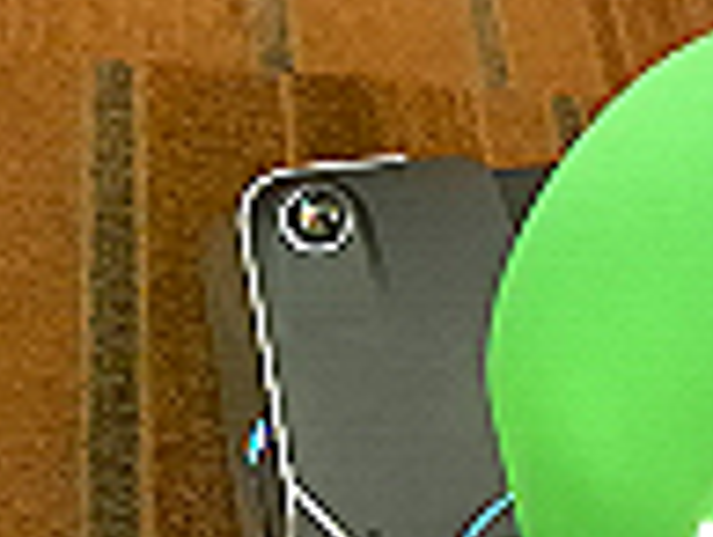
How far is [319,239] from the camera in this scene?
1.940ft

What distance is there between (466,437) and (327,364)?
0.131 m

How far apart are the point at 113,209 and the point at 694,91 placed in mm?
757

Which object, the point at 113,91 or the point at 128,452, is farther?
the point at 113,91

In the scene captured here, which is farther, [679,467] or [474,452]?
[474,452]

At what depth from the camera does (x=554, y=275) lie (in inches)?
5.53

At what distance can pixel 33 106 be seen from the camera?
32.31 inches

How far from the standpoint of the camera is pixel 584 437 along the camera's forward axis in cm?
12.6

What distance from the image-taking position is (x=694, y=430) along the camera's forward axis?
104 mm

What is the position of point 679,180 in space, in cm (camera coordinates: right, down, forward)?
(6.1, -1.7, 12.1)

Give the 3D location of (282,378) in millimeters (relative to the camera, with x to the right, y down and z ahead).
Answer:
(-57, 87, 532)

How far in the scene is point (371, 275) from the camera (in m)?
0.589

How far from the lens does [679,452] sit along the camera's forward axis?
0.348 feet

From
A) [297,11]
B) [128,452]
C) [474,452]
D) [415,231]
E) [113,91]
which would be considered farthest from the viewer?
[297,11]

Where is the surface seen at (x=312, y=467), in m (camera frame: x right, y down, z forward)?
(-0.033, 0.152, 0.511)

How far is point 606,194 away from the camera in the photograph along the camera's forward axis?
0.444 feet

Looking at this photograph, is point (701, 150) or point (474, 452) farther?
point (474, 452)

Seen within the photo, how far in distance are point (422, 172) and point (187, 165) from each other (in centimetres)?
33.5

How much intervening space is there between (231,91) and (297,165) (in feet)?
0.425

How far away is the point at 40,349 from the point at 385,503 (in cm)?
42.8

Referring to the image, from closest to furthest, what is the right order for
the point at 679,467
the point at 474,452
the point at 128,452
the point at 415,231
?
the point at 679,467, the point at 474,452, the point at 415,231, the point at 128,452

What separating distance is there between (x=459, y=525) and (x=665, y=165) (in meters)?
0.450

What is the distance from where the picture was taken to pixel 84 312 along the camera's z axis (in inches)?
29.78
